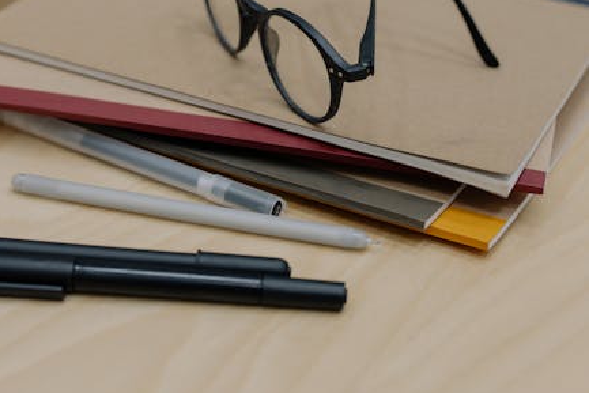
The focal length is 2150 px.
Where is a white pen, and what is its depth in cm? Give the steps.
Position in the image: (189, 211)
Edges: (12, 181), (372, 244)
Size in the image = sqrt((372 - 12)**2 + (244 - 181)**2) = 365 px
Actual size ~ 13.4 cm
Depth = focal length * actual size / size in the image = 2150 * 13.4 / 365 = 78.9 cm
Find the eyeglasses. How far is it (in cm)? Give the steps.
Position in the image: (295, 34)
Edges: (206, 2), (494, 67)
Size in the image = sqrt((494 - 206)**2 + (67 - 2)**2) = 295 px
Actual size ~ 11.4 cm
Depth = focal length * actual size / size in the image = 2150 * 11.4 / 295 = 83.1 cm
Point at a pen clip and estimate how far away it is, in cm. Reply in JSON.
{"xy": [12, 288], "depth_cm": 74.8}
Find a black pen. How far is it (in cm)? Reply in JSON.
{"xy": [133, 283], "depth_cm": 74.7}
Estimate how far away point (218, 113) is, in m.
0.82
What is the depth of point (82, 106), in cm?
82.2
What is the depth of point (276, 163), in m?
0.81
